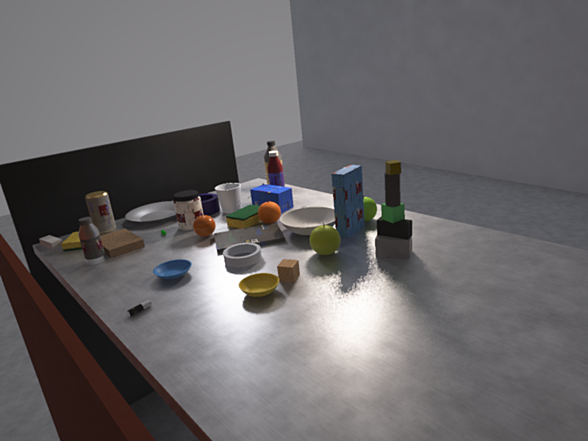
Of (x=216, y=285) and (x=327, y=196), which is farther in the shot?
(x=327, y=196)

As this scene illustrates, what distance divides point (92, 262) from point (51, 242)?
228mm

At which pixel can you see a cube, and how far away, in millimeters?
[288,270], 957 millimeters

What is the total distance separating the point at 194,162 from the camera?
184.8 cm

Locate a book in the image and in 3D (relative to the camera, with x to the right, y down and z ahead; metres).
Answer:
[249,236], at (-0.122, 0.043, 1.214)

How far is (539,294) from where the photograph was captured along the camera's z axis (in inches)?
32.50

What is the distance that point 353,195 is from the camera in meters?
1.156

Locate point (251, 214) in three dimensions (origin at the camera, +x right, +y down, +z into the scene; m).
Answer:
(-0.128, -0.019, 1.321)

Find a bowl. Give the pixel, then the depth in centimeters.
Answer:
(259, 284), 96.2 centimeters

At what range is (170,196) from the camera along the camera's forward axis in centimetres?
180.9

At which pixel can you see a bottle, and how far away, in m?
(275, 170), 1.486 m

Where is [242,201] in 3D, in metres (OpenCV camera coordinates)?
(-0.180, -0.066, 1.566)

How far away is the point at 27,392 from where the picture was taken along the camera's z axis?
79.39 inches

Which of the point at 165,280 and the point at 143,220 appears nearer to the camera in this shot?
the point at 165,280

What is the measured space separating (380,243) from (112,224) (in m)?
0.861

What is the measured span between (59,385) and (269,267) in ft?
1.590

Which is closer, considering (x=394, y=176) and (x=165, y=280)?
(x=394, y=176)

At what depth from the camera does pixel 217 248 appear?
1154mm

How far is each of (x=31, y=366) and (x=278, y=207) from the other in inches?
67.64

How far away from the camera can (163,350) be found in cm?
77.6

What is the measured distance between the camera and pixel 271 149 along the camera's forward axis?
5.335 ft
